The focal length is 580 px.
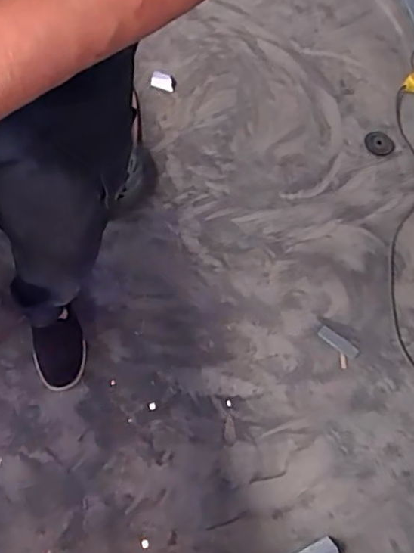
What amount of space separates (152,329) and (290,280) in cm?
36.0

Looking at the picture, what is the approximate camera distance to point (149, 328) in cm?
134.6

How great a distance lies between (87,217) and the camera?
73.4cm

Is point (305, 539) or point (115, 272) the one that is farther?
point (115, 272)

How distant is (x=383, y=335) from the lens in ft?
4.641

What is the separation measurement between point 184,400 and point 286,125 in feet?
2.695

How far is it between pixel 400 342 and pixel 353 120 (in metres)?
0.642

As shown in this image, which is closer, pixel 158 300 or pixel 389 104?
pixel 158 300

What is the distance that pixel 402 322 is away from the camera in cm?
143.6

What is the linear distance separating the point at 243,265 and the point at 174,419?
1.325 feet

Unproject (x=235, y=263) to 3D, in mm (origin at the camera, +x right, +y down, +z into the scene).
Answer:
(69, -33, 1434)

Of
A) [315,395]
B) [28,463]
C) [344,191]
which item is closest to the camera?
[28,463]

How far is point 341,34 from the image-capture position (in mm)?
1807

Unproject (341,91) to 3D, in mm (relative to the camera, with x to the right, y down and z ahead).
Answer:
(396, -549, 1713)

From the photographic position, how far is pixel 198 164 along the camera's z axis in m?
1.545

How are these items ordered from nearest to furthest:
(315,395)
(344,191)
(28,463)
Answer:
(28,463) → (315,395) → (344,191)

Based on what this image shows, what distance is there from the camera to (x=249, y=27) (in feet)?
5.752

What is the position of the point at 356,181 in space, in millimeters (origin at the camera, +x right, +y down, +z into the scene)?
(402, -257, 1581)

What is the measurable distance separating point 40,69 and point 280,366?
42.95 inches

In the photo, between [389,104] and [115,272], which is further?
[389,104]

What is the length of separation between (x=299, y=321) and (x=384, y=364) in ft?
0.719

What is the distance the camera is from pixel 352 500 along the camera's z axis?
1.264m

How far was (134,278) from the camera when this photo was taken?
138.3 cm
